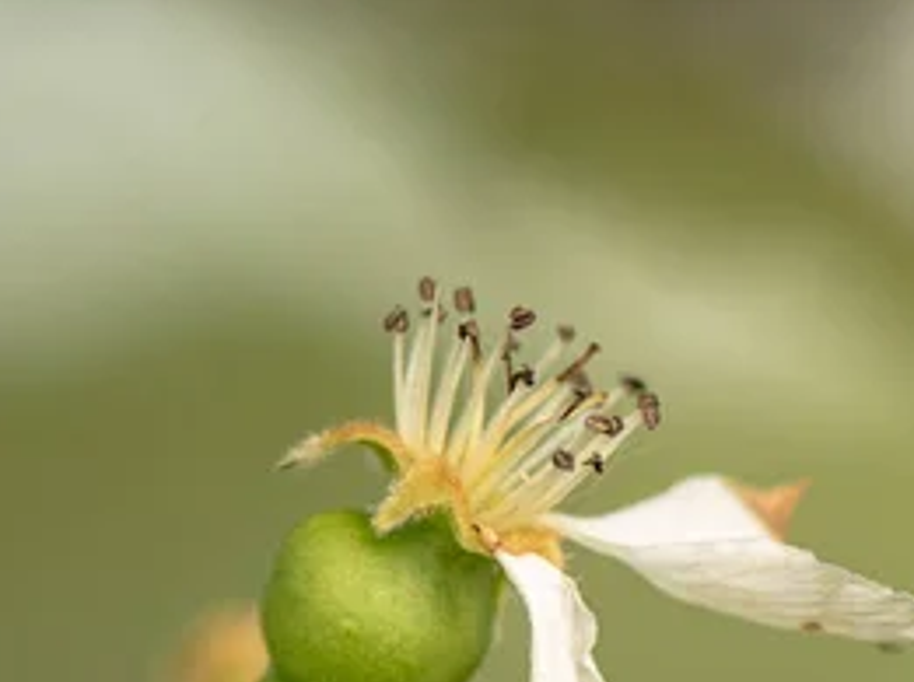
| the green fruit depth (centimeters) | 13.0 |
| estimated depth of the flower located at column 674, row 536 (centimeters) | 13.3 |
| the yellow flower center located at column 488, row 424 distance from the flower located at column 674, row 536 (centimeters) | 1.0 |
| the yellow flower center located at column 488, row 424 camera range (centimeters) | 14.0 |
